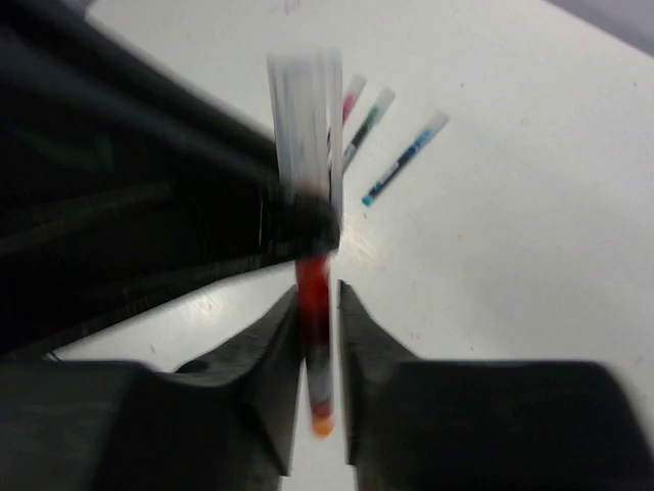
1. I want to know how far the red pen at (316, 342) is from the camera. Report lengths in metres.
0.122
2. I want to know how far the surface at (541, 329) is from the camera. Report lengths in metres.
0.417
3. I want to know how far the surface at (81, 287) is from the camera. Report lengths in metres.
0.086
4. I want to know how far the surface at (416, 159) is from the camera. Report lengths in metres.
0.464
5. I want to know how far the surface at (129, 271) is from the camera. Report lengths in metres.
0.086
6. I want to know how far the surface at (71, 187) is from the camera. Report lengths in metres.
0.073
